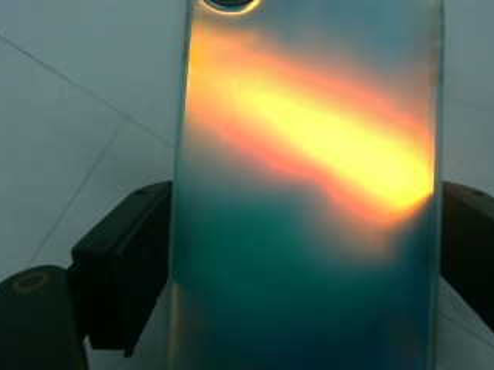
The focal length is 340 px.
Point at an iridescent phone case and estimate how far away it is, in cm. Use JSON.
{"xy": [306, 178], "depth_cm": 8.6}
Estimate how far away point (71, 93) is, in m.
0.107
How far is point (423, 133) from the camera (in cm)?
8.6
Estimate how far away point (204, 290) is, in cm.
8.4
